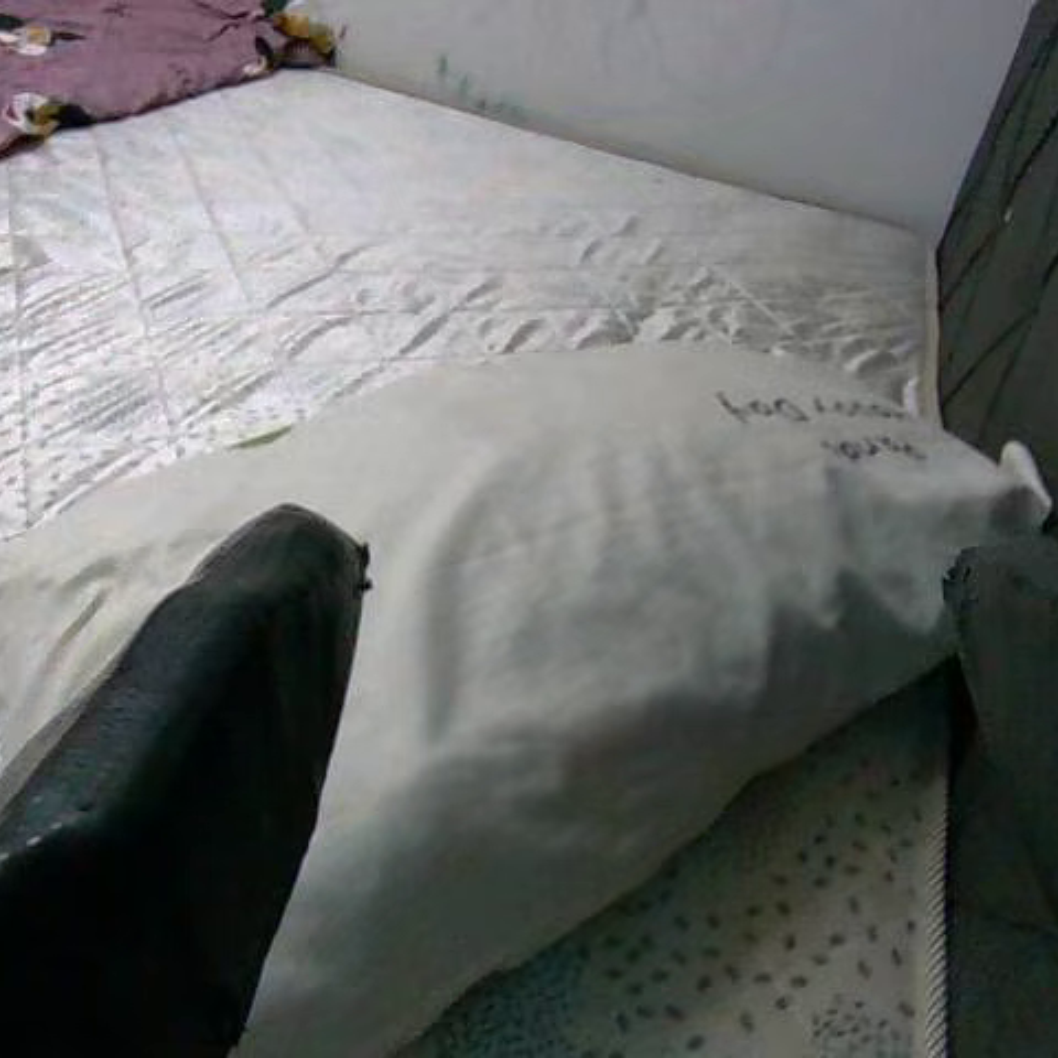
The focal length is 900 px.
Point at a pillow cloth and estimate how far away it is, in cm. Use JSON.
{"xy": [662, 560], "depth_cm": 41.2}
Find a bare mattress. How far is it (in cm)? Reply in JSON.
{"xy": [146, 292], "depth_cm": 86.0}
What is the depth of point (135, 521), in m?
0.411
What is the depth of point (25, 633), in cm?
38.5
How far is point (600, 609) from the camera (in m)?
0.386
